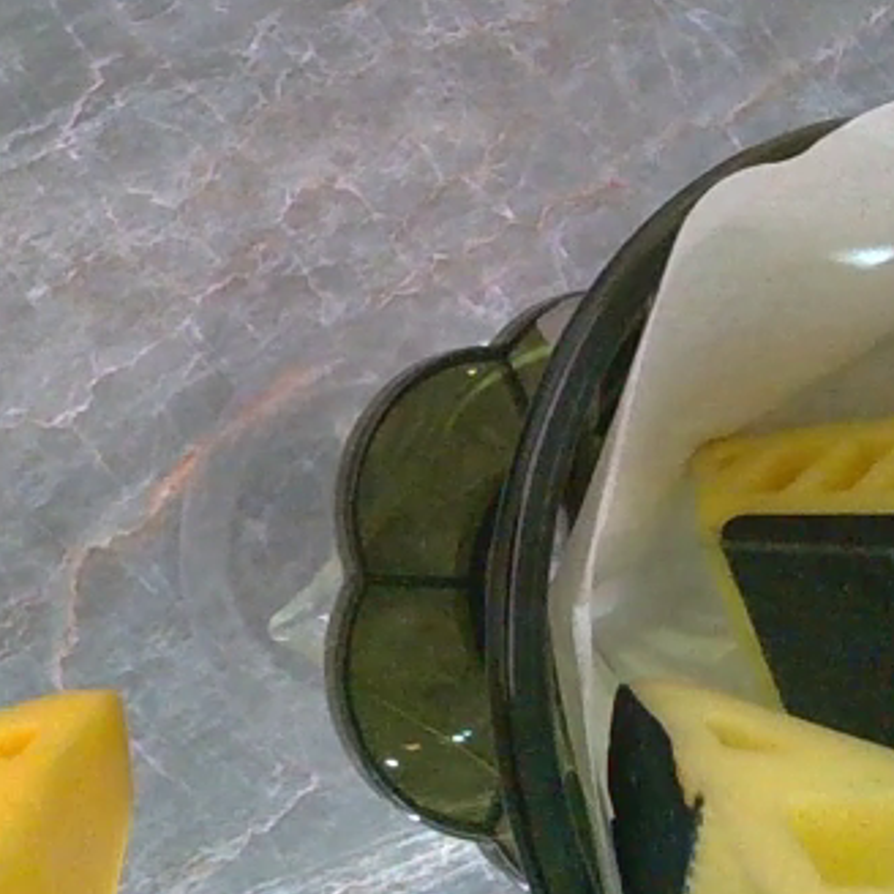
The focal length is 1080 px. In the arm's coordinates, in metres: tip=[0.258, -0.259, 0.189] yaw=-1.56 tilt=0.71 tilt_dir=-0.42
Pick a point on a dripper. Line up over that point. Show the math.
Dripper: at (541, 505)
Where the gripper would land: (132, 614)
Error right in the image: about 0.012 m
Error up in the image: about 0.020 m
Image right, in the arm's axes = (cos(yaw), sin(yaw)) = (cos(-1.56), sin(-1.56)) = (0.011, -1.000)
Image up, in the arm's axes = (-sin(yaw), cos(yaw)) = (1.000, 0.011)
Move = error right * image right + error up * image up = 0.012 * (0.011, -1.000) + 0.020 * (1.000, 0.011) = (0.020, -0.012) m
Target = tip + move = (0.258, -0.259) + (0.020, -0.012) = (0.278, -0.271) m
Length of the move = sqrt(0.020^2 + (-0.012)^2) = 0.023 m
Lined up before the move (within 0.02 m)? 0.023 >= 0.02, so no
